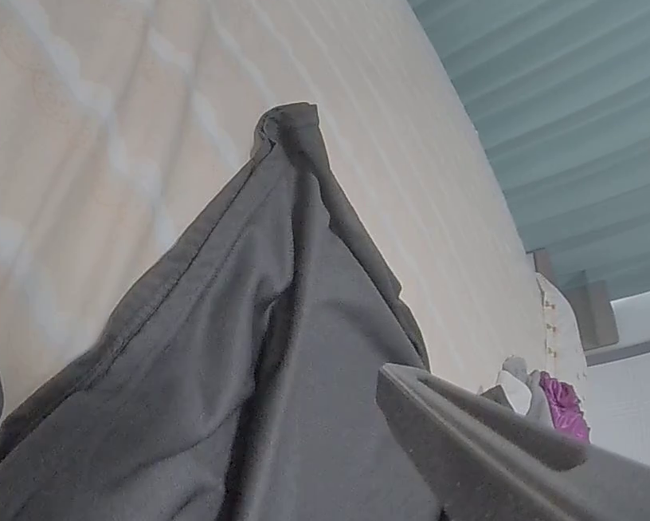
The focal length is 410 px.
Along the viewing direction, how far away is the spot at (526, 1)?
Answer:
Approx. 119.6 centimetres
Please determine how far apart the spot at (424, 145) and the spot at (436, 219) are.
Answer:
Approx. 13.3 centimetres
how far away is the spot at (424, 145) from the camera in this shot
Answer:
Approx. 64.3 centimetres
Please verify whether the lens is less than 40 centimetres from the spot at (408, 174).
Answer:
No
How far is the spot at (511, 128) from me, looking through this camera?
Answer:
Approx. 147.9 centimetres
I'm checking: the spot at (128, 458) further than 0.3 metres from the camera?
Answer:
No
